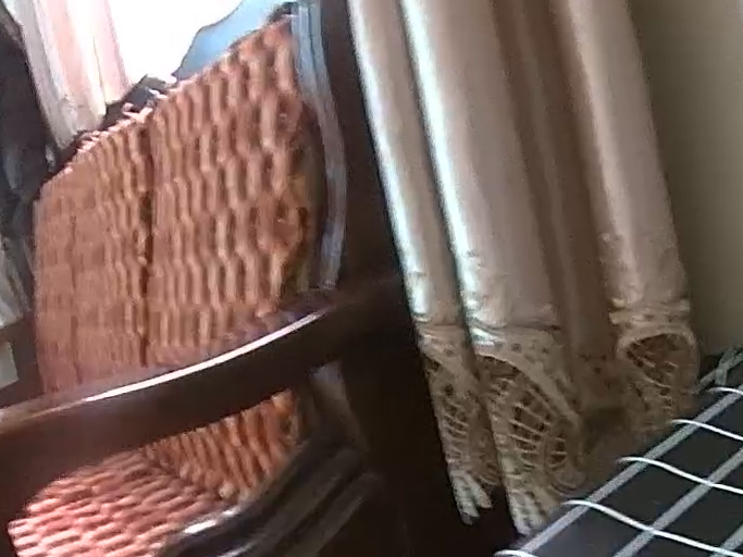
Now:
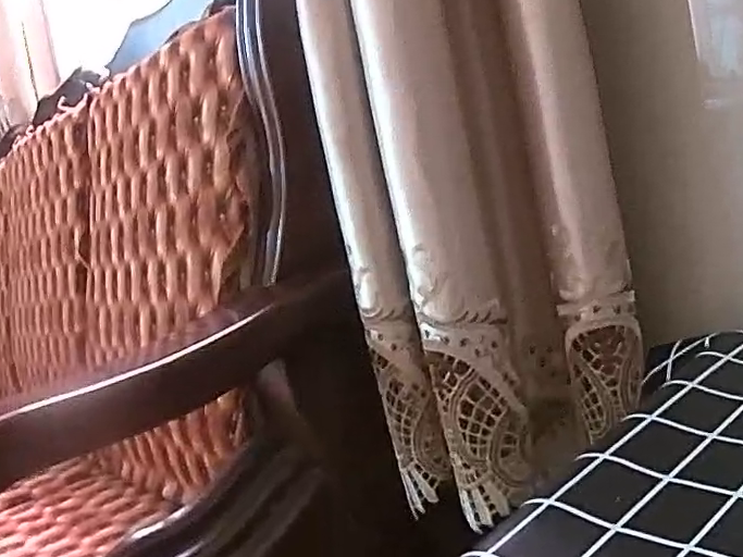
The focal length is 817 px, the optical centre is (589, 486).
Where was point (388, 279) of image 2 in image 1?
[441, 284]
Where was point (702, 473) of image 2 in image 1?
[742, 479]
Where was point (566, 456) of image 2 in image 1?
[611, 461]
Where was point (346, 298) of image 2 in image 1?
[400, 302]
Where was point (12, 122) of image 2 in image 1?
[79, 127]
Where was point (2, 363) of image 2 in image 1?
[66, 362]
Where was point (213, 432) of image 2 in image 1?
[270, 433]
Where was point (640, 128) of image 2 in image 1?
[693, 137]
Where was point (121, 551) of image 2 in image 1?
[173, 546]
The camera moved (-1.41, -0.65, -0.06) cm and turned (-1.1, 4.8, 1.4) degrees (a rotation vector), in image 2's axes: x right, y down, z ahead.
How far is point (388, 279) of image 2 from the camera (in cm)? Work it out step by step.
Same point in image 1: (441, 284)
Lens distortion: too large to triangulate
Estimated depth ≈ 57.0 cm
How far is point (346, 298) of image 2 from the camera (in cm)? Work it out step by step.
Same point in image 1: (400, 302)
Lens distortion: too large to triangulate
Estimated depth ≈ 63.9 cm
